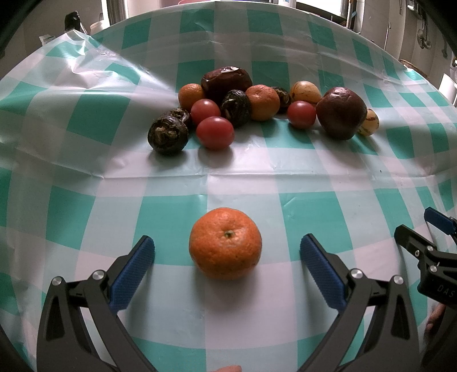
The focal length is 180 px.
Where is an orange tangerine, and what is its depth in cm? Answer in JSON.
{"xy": [225, 243], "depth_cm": 8.3}
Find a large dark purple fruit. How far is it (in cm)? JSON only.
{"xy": [341, 112], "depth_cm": 15.2}
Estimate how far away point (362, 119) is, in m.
0.148
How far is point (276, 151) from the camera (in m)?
0.170
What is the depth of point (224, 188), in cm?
14.3
